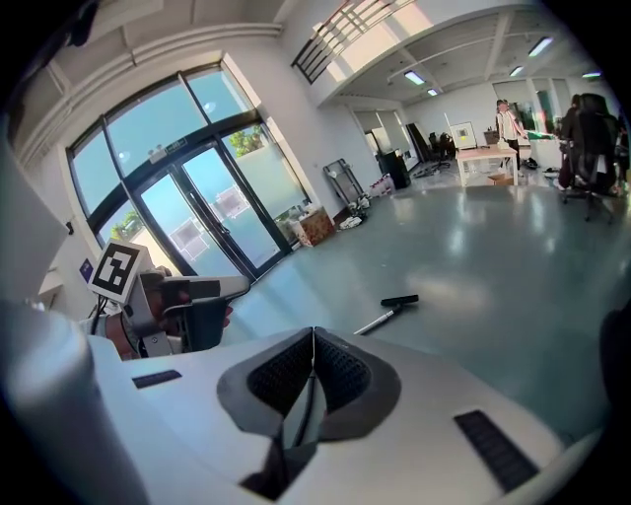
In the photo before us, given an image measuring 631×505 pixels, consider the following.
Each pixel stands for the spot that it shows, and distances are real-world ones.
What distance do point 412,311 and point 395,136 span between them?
673.9 centimetres

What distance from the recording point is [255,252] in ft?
8.494

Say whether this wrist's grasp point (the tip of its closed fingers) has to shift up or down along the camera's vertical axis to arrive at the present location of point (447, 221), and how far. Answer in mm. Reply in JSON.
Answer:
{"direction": "up", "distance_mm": 419}

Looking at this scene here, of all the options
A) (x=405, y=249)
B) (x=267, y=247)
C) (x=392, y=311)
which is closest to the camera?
(x=392, y=311)

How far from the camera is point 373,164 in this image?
3.566 metres

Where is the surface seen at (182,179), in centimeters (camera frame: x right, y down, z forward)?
(-207.0, -119.8, 177.7)

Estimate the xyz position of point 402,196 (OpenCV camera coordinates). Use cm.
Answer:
(175.5, -112.1, 255.6)

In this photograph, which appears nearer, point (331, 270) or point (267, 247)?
point (331, 270)

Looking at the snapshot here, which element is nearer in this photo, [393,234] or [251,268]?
[393,234]

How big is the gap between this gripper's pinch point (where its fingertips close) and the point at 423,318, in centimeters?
101.9

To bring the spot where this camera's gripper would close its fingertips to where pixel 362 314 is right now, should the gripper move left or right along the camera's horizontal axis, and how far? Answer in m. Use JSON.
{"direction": "right", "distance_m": 0.376}

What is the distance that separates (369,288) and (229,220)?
232.7cm

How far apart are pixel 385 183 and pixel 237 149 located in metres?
3.587

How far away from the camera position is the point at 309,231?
254.2cm

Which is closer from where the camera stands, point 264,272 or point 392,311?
point 392,311

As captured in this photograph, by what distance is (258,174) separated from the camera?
2.456m

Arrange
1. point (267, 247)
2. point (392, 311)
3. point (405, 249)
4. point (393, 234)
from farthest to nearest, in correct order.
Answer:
1. point (267, 247)
2. point (393, 234)
3. point (405, 249)
4. point (392, 311)

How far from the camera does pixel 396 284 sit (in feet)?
3.572

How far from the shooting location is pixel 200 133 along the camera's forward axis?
172.4cm

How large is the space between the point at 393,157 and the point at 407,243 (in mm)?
3364

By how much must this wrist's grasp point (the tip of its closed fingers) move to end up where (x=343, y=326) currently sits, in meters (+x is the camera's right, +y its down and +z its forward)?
(0.235, 0.488, 0.926)

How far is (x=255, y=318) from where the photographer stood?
5.503ft

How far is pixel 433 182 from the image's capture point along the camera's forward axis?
2618 millimetres

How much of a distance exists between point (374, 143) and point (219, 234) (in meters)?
5.015

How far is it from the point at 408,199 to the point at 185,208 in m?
3.736

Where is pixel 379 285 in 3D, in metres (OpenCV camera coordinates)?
(0.557, 0.265, 1.183)

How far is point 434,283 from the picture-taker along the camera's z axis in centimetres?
89.7
